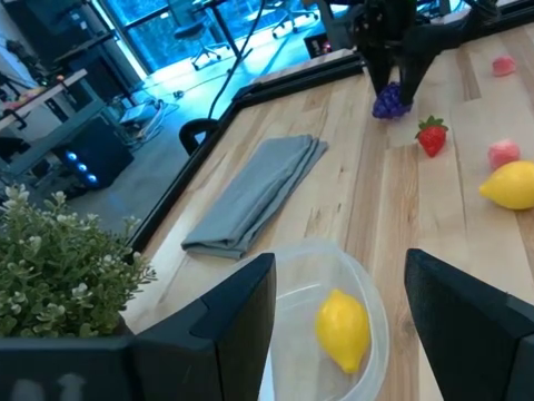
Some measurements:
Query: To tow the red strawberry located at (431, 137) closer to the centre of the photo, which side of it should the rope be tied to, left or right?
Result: left
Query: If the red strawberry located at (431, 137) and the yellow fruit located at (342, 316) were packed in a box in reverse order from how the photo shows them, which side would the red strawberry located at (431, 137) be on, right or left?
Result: left
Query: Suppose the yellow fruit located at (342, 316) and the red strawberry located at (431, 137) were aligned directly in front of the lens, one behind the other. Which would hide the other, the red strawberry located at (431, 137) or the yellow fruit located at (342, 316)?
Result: the yellow fruit
